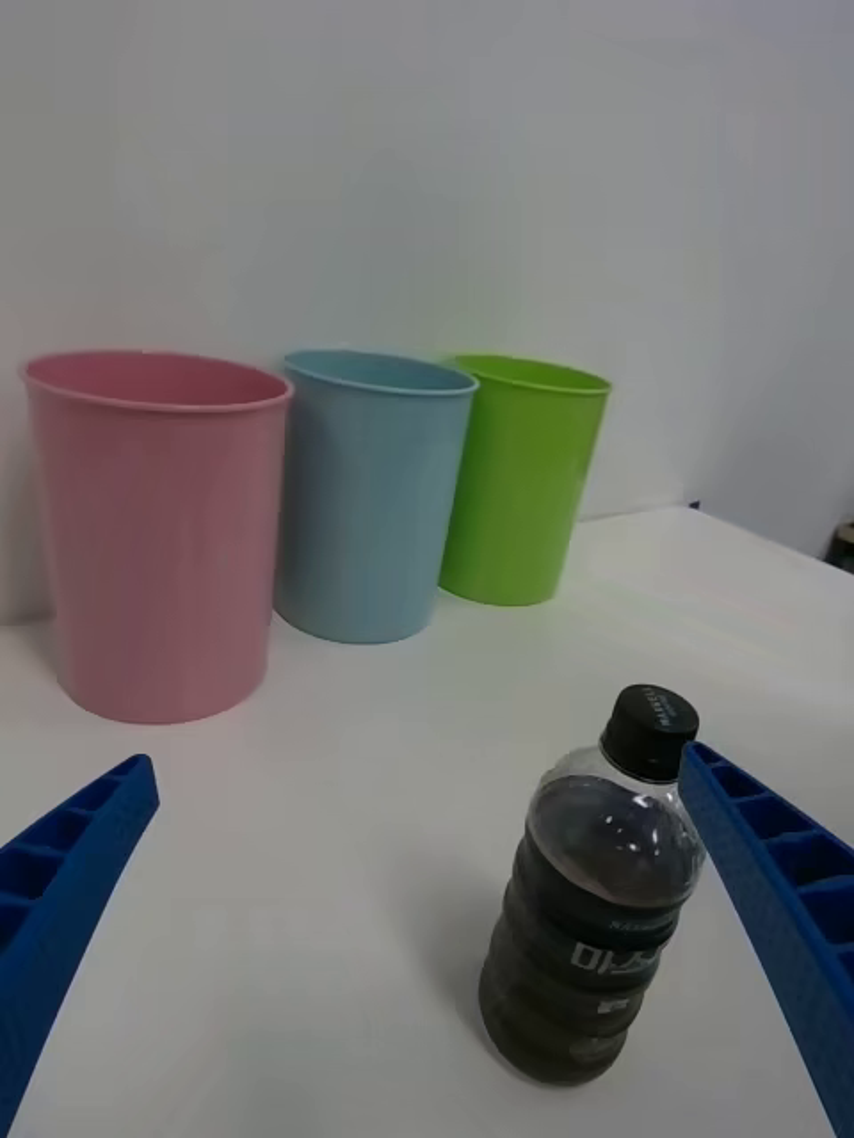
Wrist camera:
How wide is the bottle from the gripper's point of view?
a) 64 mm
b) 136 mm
a
